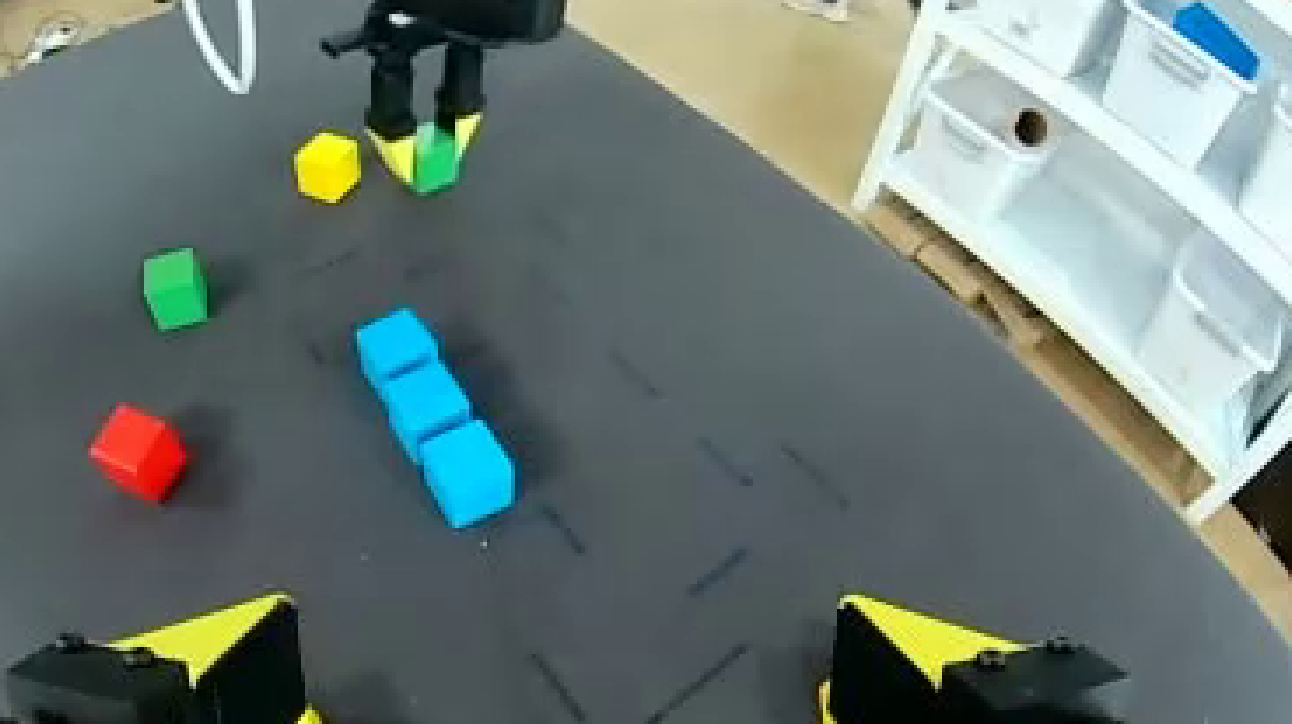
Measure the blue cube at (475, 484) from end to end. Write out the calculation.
Real size ≈ 4.0 cm
Edge pixels: (448, 430), (490, 515)
Size in the image = √((490 − 448)² + (515 − 430)²) = 95 px
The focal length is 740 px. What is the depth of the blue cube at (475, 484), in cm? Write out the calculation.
Depth = focal length × real size / size in the image = 740 × 4.0 / 95 = 31.2 cm
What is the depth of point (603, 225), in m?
0.458
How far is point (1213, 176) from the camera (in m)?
1.007
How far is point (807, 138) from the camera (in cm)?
192.2
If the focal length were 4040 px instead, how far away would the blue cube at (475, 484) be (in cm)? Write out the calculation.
Depth = focal length × real size / size in the image = 4040 × 4.0 / 95 = 170.1 cm
